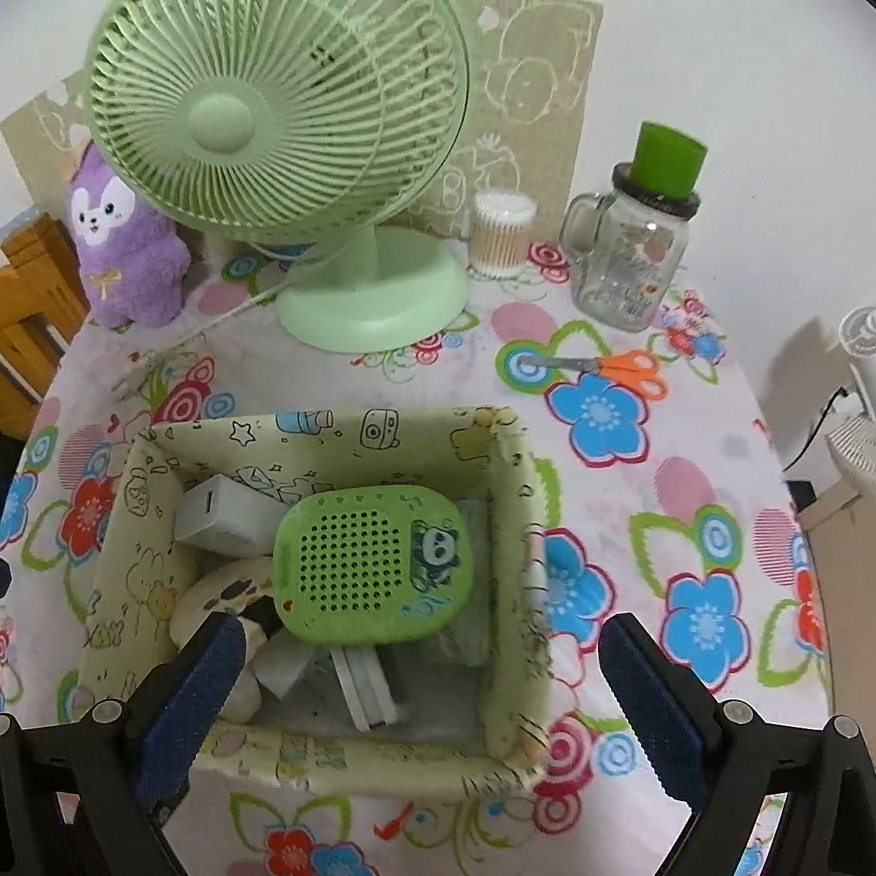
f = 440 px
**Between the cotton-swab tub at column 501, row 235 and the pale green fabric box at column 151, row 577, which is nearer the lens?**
The pale green fabric box.

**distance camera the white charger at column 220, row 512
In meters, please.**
Approximately 0.198 meters.

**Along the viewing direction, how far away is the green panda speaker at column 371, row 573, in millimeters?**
Approximately 190 millimeters.

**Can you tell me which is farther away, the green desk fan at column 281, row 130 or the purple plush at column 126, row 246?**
The purple plush.

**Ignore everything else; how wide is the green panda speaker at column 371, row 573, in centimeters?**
Approximately 9.2 centimeters.

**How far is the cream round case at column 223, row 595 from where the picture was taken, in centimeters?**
Approximately 21.1 centimeters.

